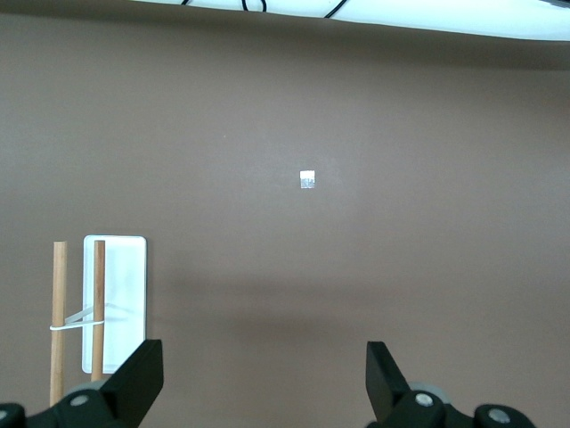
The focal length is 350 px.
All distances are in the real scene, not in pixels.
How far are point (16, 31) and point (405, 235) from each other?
76.5 cm

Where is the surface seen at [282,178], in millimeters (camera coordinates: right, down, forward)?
(-9, -68, 606)

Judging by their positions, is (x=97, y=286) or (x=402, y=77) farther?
(x=402, y=77)

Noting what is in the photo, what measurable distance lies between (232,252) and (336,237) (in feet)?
0.60

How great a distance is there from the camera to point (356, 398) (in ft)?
2.02

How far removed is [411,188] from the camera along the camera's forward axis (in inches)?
24.01

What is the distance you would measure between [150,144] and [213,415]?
49.4cm

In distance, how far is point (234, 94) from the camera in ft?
1.98

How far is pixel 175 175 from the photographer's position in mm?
604

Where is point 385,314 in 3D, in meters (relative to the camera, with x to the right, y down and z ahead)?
(0.173, 0.172, 0.613)

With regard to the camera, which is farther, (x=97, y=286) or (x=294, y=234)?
(x=294, y=234)

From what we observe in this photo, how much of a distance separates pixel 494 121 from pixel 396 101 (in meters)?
0.18

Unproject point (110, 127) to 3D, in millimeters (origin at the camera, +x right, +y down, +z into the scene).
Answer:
(-310, -157, 601)

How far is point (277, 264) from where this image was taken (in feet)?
2.00

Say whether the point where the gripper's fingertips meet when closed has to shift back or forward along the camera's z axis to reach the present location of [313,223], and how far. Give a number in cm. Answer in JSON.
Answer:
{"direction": "forward", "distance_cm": 44.4}

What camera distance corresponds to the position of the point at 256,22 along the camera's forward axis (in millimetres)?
600

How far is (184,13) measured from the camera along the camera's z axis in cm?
59.8

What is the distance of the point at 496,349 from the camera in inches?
24.28

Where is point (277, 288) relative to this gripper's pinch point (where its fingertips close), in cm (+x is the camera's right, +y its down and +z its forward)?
(-0.8, 6.2, 44.6)

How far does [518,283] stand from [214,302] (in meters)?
0.55

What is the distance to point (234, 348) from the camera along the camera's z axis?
0.61 metres

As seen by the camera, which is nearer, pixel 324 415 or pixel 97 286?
pixel 97 286

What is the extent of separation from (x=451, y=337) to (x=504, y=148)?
1.151 ft

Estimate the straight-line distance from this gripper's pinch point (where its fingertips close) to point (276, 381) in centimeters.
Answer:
50.4

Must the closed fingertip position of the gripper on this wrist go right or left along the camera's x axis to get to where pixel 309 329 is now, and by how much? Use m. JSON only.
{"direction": "right", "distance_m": 0.049}
